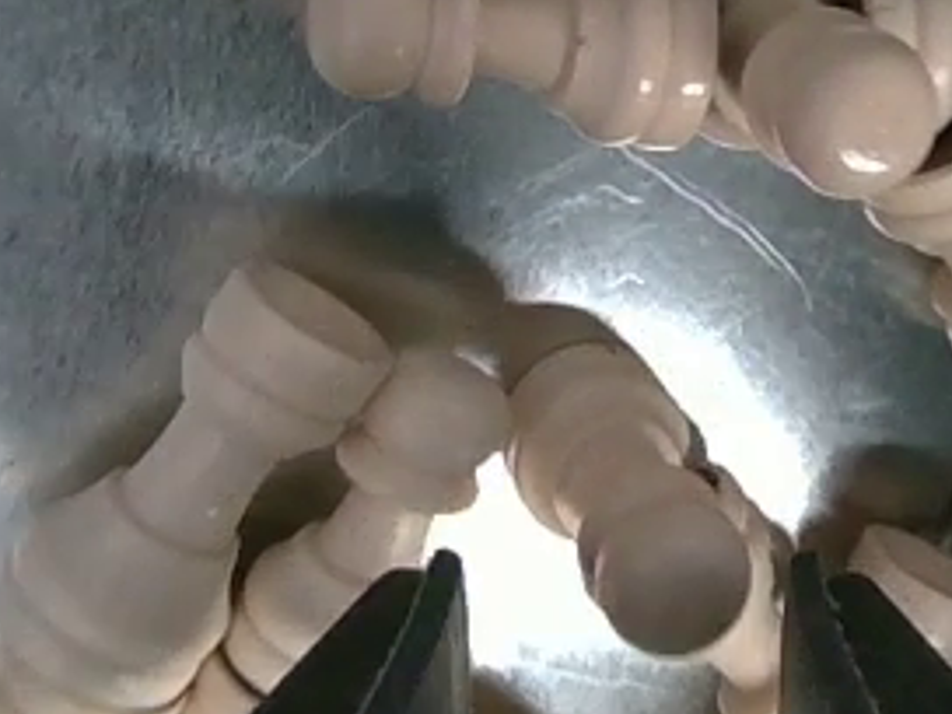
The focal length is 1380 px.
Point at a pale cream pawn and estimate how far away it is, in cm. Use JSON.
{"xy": [106, 603], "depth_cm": 9.7}
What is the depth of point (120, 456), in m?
0.109
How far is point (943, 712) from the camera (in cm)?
6.9
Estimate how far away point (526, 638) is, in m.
0.125
